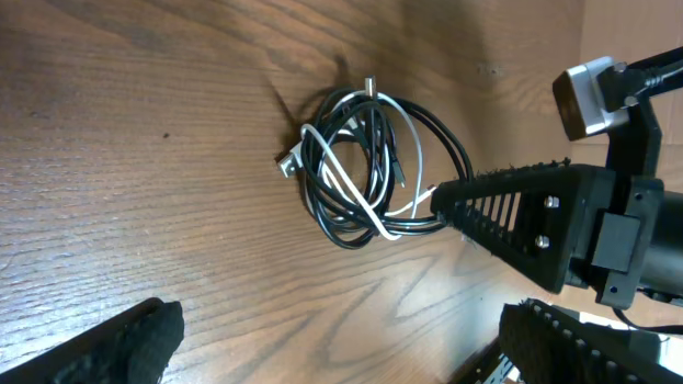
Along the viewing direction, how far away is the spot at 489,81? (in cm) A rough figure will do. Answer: About 47 cm.
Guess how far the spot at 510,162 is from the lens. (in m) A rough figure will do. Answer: About 0.56 m.
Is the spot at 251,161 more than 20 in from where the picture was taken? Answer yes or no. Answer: No.
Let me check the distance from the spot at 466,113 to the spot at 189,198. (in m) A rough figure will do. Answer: About 0.35 m.
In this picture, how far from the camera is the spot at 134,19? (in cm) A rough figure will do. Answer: About 17 cm.
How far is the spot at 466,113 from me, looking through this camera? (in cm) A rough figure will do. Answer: About 43 cm.
